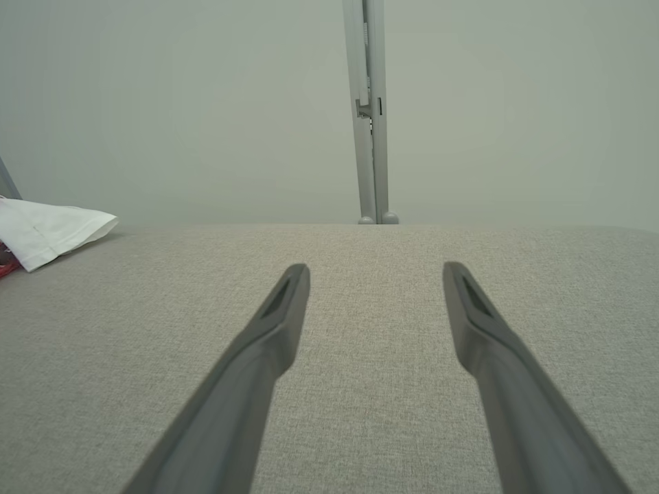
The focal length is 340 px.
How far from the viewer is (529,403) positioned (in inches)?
2.32

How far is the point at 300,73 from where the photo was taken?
0.672 metres

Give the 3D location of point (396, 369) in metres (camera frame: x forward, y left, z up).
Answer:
(0.237, -0.048, -0.087)

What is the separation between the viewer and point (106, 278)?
401mm

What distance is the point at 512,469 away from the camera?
0.186 ft

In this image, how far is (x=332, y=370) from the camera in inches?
9.60

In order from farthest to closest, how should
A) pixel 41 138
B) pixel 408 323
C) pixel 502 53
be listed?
pixel 41 138
pixel 502 53
pixel 408 323

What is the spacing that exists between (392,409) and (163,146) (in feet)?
2.622

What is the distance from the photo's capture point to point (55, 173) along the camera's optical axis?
0.906 m

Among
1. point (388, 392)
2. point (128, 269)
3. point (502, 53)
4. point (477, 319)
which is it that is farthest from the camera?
point (502, 53)

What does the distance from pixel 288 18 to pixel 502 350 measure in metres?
0.727

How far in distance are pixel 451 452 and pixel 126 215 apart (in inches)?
37.92

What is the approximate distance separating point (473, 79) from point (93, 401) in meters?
0.721

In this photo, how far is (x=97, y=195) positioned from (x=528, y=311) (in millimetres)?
1009

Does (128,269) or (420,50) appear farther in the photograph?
(420,50)

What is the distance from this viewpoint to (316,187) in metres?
0.777

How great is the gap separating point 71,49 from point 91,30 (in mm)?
70

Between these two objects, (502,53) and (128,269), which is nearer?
(128,269)

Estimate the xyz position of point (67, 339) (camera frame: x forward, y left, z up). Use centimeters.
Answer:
(31.5, 22.9, -8.1)

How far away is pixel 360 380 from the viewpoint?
233mm

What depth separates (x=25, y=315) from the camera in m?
0.359

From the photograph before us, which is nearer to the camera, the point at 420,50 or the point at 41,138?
the point at 420,50

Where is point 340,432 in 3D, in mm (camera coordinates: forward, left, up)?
(205, -8, -113)
